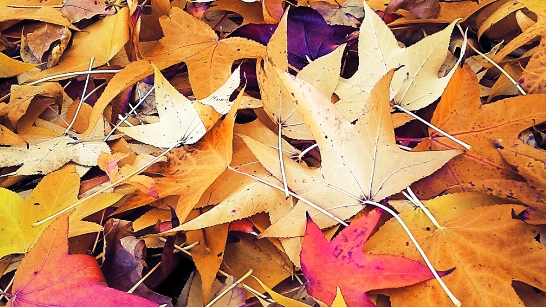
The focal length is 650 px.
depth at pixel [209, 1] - 43.4 cm
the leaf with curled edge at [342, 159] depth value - 31.5 cm
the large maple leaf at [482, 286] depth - 28.4 cm
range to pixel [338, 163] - 31.6 cm
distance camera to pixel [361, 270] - 29.0 cm
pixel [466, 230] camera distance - 30.0 cm
